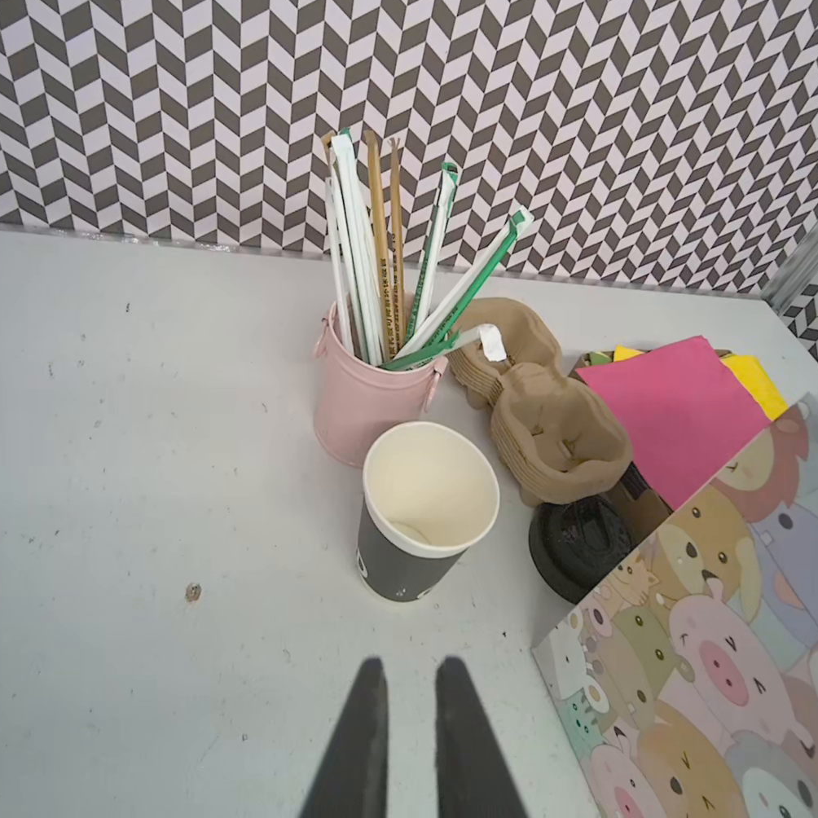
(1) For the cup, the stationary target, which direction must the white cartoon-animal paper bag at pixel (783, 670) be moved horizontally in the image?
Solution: Left.
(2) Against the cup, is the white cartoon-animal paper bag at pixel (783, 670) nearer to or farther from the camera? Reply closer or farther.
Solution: Closer.
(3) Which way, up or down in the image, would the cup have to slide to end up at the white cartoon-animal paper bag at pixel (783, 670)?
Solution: Down.
